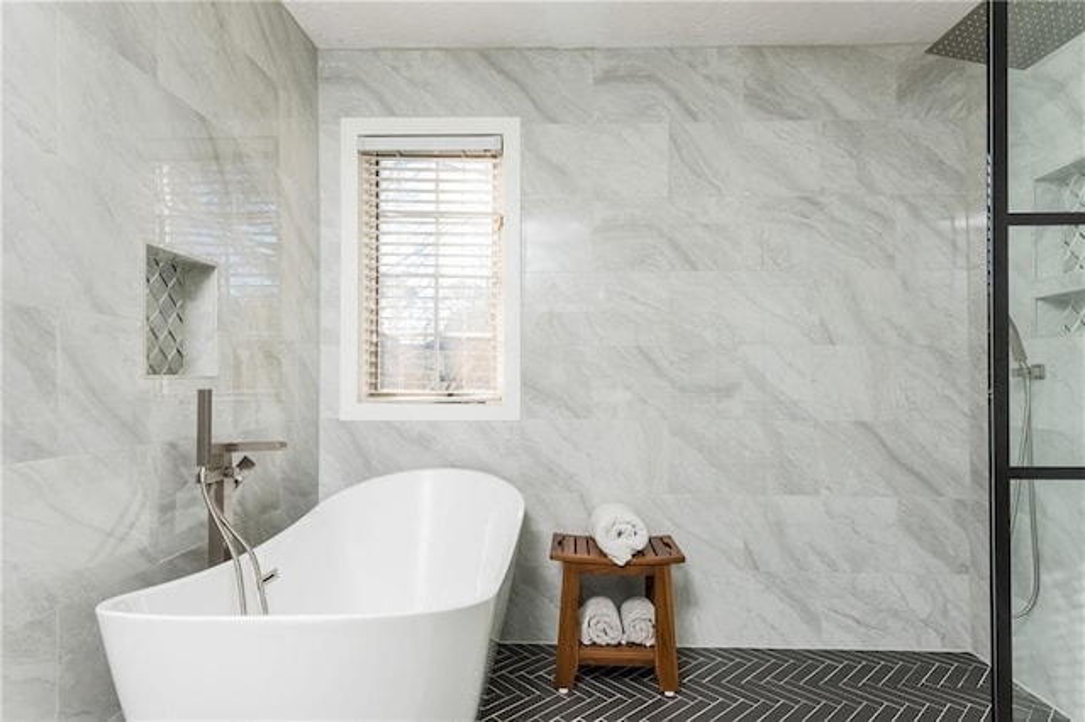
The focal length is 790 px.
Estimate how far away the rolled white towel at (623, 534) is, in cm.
281.4
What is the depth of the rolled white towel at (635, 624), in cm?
284.2
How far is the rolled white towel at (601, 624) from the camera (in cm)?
285.4
